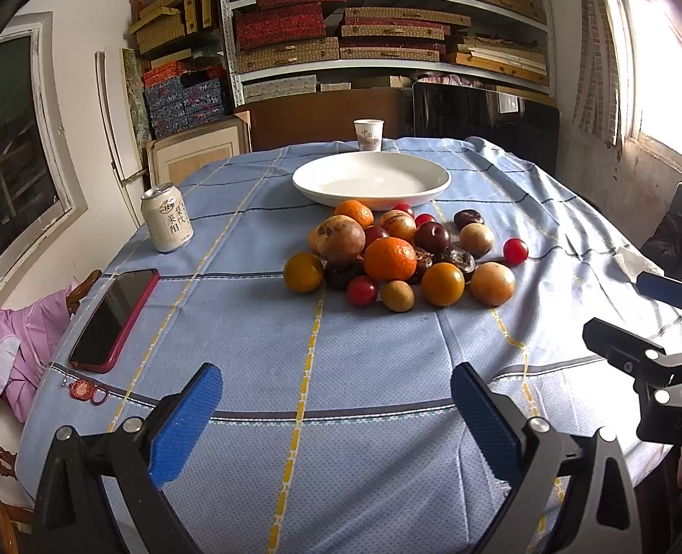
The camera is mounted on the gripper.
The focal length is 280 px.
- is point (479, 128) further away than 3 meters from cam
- No.
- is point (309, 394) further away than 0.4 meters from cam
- No.
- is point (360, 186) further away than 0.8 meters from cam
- No.
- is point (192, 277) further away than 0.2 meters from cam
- Yes.
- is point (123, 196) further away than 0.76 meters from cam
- Yes.
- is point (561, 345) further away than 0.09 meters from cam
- Yes.
